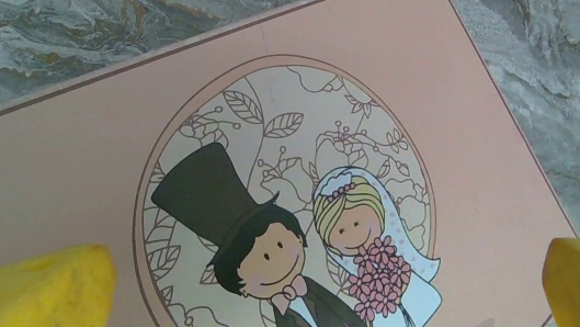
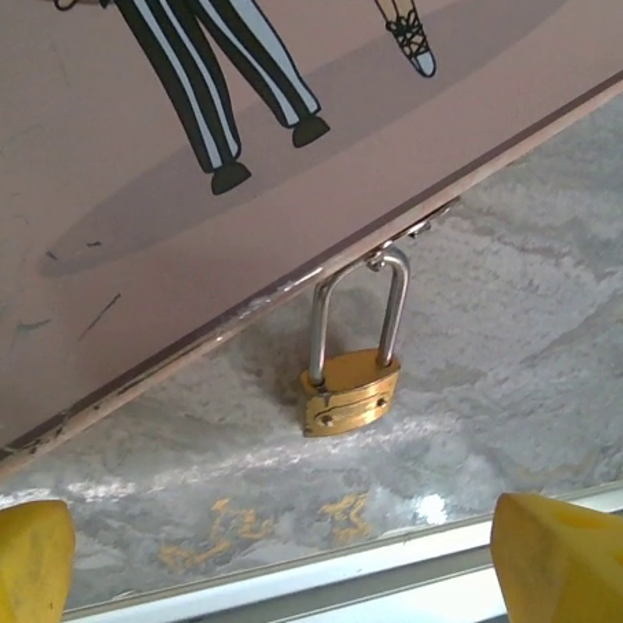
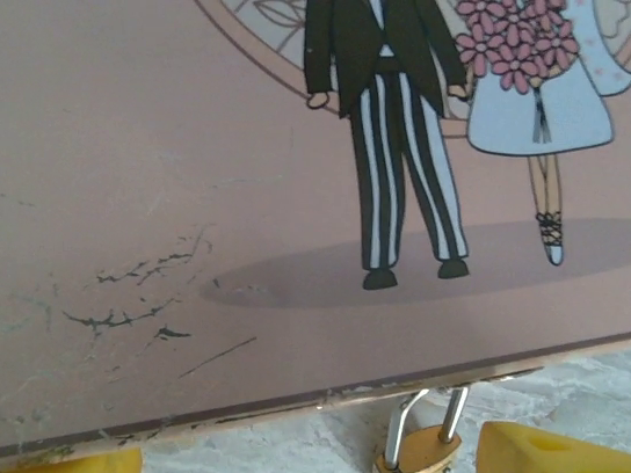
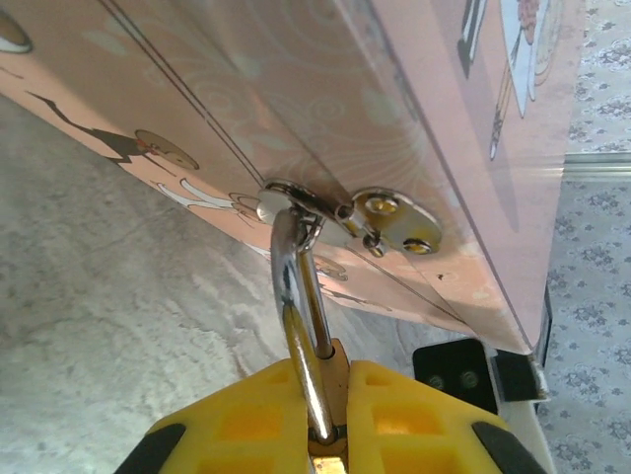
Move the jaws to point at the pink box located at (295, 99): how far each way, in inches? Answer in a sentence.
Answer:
In its own frame, the gripper should go toward the pink box located at (295, 99) by 0.2 inches left and 2.6 inches up.
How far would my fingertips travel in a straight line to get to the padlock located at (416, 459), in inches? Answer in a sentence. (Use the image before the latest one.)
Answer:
The gap from the gripper tips to the padlock located at (416, 459) is around 3.2 inches.
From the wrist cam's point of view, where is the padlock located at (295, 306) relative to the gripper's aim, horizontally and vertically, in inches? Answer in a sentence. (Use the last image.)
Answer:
To aim the arm at the padlock located at (295, 306), jog it 0.2 inches left and 1.4 inches up.
